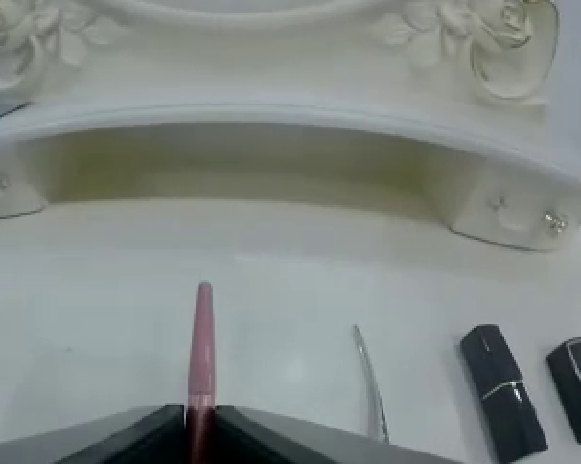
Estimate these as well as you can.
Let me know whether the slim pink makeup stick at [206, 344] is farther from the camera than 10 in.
No

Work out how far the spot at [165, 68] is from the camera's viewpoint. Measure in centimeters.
25.1 cm

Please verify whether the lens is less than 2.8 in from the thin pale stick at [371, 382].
No

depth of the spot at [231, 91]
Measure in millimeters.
232 mm

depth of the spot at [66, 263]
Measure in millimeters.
168 mm

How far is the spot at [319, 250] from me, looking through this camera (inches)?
8.6 in

